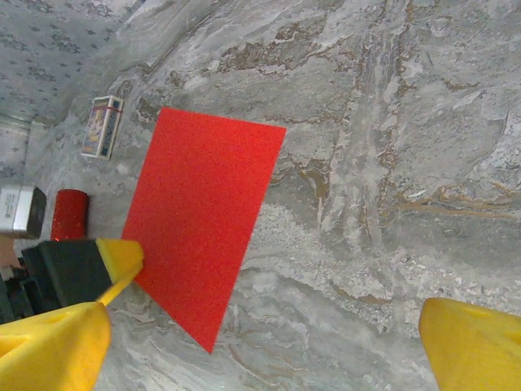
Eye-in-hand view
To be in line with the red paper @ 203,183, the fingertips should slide 56 mm left.
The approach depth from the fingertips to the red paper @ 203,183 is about 213 mm.
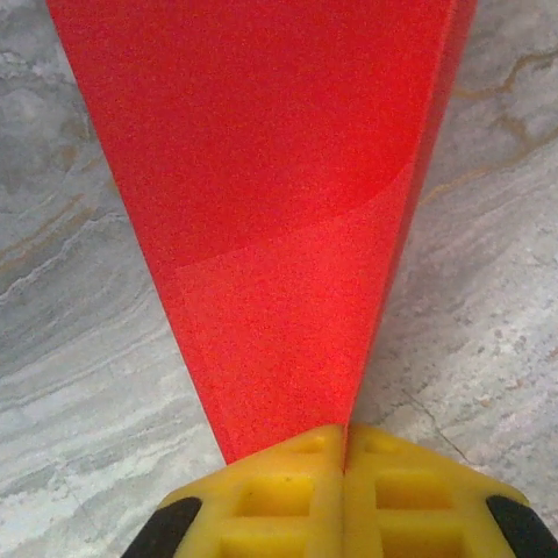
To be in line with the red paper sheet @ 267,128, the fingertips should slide 15 mm left.
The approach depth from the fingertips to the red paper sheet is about 27 mm.
